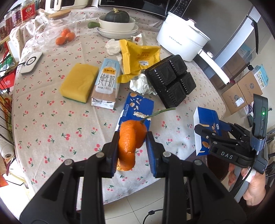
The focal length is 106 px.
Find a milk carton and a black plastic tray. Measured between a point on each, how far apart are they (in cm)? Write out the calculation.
Milk carton: at (107, 82), depth ≈ 20.1 cm
Black plastic tray: at (171, 80), depth ≈ 21.6 cm
Gap across the image ≈ 13.6 cm
Depth gap = 21.6 − 20.1 = 1.5 cm
Total distance = √(gap across the image² + depth gap²) = √(13.6² + 1.5²) = 13.7 cm
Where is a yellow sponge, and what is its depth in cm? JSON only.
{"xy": [79, 82], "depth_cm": 19.0}
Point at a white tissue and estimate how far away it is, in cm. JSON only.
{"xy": [112, 46], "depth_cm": 29.1}
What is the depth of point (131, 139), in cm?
9.2
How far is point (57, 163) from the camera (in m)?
0.137
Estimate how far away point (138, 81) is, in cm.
21.9
